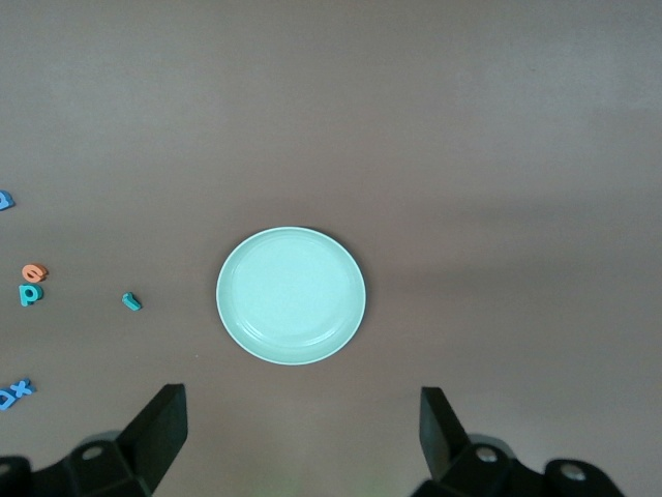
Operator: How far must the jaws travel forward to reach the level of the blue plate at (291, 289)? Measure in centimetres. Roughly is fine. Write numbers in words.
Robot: Thirty-nine centimetres
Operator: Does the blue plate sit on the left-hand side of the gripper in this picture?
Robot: Yep
